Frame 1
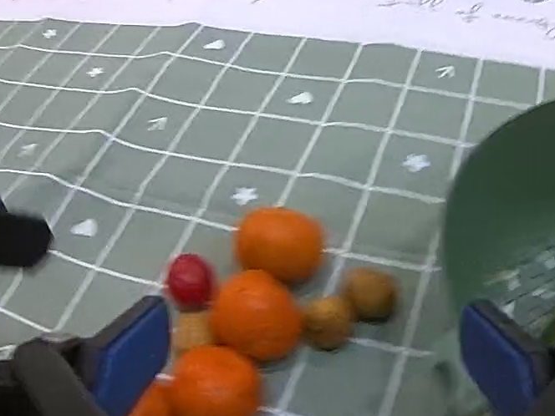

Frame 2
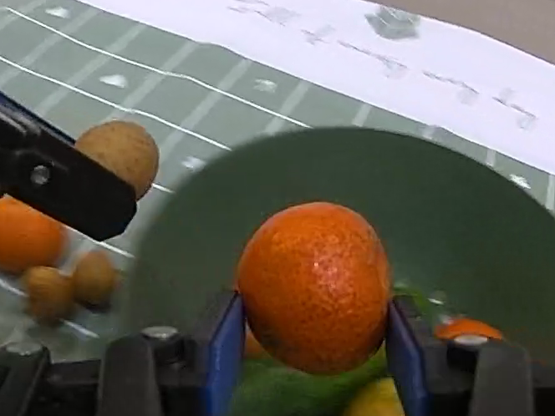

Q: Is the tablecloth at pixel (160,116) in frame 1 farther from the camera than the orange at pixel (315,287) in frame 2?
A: yes
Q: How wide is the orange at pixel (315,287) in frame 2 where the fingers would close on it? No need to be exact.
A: 0.04 meters
